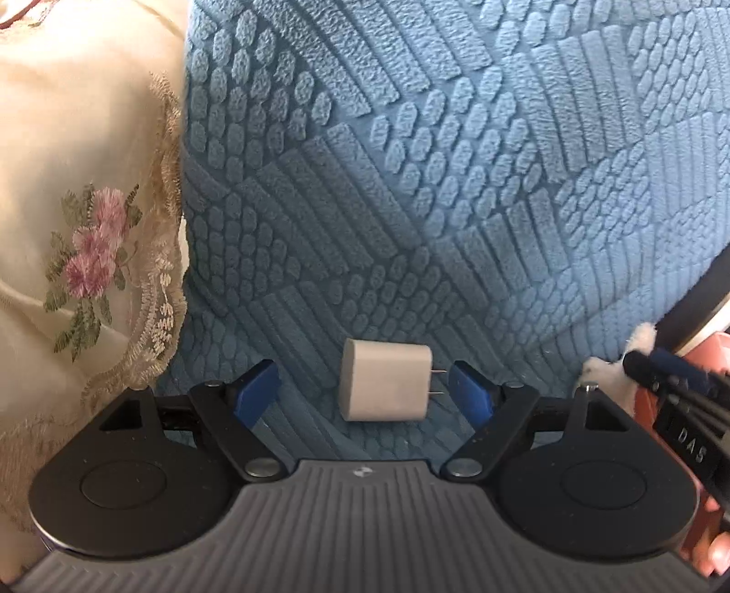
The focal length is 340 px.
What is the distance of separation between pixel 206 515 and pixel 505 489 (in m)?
0.051

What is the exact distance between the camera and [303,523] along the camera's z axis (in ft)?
0.136

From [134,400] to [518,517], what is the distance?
0.091 meters

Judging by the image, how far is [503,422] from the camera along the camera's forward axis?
7.1cm

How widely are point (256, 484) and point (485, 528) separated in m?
0.039

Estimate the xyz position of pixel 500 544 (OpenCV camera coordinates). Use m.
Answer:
(0.019, 0.039, 0.036)

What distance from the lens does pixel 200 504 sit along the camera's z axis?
43mm

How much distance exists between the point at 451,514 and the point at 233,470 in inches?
1.62

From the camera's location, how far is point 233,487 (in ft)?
0.161

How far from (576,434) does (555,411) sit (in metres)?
0.023

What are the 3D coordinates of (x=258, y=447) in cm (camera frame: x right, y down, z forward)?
(-2.3, 3.5, 6.2)

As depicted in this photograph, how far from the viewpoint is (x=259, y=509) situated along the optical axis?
0.044 m

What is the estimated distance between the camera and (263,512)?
0.141 ft

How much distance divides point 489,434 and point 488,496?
0.067 feet

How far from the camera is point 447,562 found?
3.4 centimetres

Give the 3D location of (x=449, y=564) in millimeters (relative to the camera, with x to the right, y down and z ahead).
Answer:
(11, 40, 34)

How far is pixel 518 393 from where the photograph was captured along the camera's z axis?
0.088 metres

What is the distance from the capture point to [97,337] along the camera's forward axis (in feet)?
0.407
